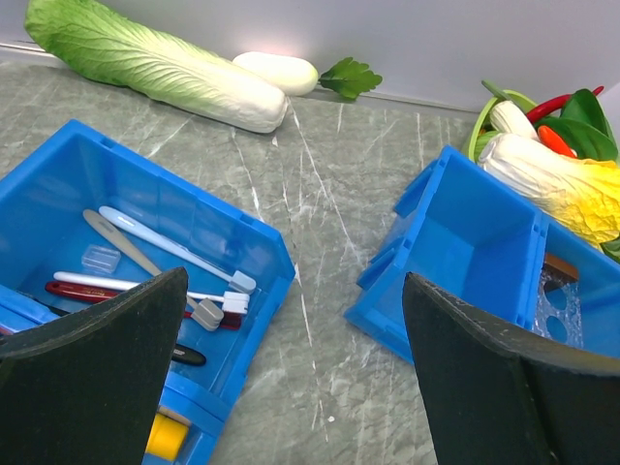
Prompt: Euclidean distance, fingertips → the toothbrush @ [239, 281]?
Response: 0.260 metres

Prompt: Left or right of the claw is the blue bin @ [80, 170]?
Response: left

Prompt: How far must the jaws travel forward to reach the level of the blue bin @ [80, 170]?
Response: 0.183 metres

